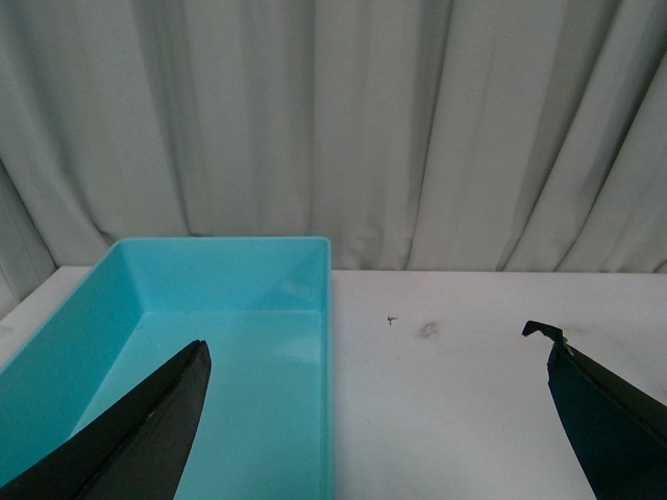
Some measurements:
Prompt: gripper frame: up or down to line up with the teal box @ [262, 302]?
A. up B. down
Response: B.

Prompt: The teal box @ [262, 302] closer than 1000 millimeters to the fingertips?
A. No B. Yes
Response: B.

